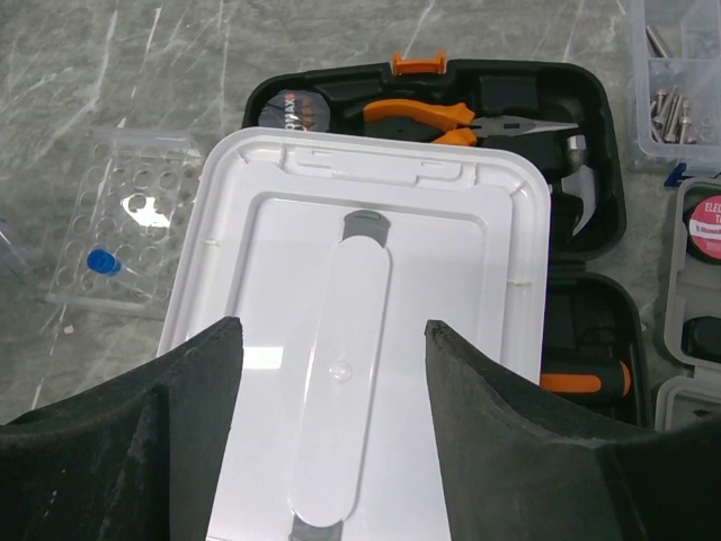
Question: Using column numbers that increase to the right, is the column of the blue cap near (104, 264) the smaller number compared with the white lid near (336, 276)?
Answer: yes

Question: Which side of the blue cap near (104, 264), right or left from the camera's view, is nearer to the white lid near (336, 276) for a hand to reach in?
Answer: right

